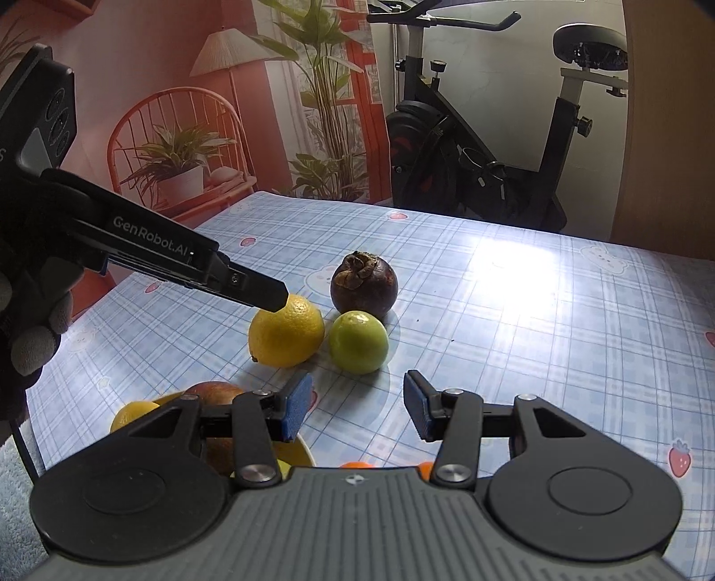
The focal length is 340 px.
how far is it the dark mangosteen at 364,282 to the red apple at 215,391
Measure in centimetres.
15 cm

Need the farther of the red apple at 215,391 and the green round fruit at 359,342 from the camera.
The green round fruit

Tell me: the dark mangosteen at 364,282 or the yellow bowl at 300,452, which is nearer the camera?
The yellow bowl

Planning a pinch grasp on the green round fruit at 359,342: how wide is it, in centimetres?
4 cm

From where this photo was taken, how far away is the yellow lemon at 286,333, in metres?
0.25 m

